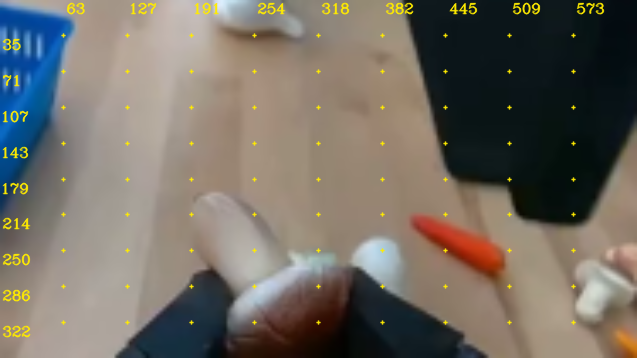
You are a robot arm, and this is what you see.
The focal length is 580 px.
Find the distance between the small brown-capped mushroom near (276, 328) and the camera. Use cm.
8.7
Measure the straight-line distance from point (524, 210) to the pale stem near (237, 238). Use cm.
5.2
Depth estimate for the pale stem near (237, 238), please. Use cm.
10.2
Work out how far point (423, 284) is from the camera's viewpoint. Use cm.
31.8
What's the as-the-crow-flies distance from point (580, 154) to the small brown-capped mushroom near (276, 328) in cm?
5.9
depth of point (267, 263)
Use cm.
9.8
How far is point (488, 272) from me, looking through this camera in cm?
33.7
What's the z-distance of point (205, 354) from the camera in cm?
7.0
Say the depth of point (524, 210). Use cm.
11.2
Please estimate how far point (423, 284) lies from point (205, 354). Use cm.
25.9
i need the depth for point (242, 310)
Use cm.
8.9
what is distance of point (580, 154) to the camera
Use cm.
10.5
